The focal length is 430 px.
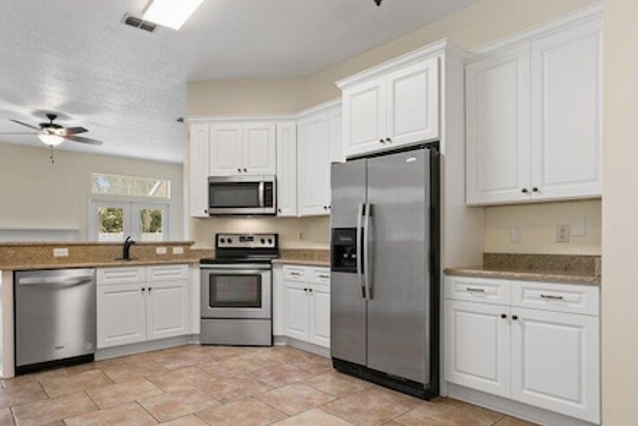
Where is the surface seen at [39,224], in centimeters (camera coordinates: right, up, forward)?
(-553, -24, 820)

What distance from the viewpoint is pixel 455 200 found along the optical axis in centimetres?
316

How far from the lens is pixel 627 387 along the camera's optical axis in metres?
2.18

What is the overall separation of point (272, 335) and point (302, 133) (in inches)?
85.4

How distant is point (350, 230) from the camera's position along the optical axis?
11.4 ft

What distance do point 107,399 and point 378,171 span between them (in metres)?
2.56

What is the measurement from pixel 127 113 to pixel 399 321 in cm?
529

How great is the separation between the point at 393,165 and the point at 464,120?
631 mm

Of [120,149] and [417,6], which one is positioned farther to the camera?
[120,149]

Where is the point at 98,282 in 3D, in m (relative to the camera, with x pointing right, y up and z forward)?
(-2.04, -0.65, 3.82)

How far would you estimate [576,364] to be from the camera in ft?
7.89

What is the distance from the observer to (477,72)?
326 cm

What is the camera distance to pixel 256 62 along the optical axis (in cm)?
464

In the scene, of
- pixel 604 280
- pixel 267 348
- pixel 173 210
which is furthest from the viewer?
pixel 173 210

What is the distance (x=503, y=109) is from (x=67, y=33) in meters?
3.79

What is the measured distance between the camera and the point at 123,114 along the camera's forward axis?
646 cm

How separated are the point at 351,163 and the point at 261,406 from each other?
1942mm

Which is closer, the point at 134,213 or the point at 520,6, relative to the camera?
the point at 520,6

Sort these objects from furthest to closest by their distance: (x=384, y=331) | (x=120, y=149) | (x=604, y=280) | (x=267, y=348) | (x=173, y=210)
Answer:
(x=173, y=210) > (x=120, y=149) > (x=267, y=348) > (x=384, y=331) > (x=604, y=280)

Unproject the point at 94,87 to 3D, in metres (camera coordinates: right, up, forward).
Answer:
(-2.78, 1.54, 5.26)

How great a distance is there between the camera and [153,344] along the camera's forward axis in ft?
13.7

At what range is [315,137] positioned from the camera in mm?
4517

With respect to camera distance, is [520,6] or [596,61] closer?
[596,61]
